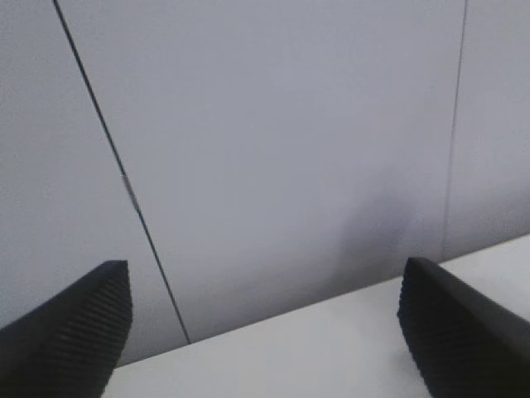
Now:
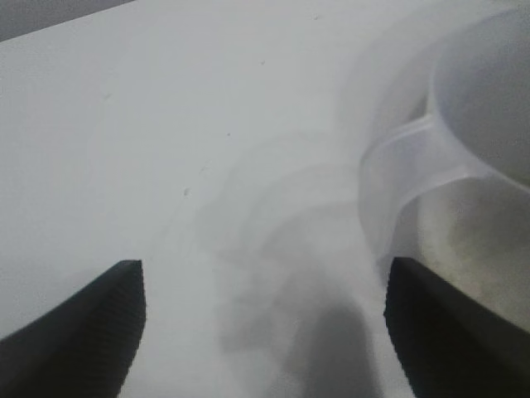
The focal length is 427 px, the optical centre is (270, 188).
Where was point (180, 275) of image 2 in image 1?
out of view
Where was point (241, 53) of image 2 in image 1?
out of view
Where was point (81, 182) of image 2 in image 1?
out of view
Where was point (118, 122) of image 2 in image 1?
out of view
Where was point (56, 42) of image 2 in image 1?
[123, 384]
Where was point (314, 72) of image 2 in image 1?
out of view
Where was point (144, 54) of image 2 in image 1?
out of view
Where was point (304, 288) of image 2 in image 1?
out of view
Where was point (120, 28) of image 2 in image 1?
[170, 376]
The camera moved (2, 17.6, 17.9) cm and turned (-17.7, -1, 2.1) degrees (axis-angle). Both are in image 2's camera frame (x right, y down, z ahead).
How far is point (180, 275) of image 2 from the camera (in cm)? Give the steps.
In image 1: out of view, so can't triangulate
Estimated depth ≈ 18.2 cm
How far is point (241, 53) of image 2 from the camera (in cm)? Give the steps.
In image 1: out of view, so can't triangulate
Estimated depth ≈ 27.7 cm
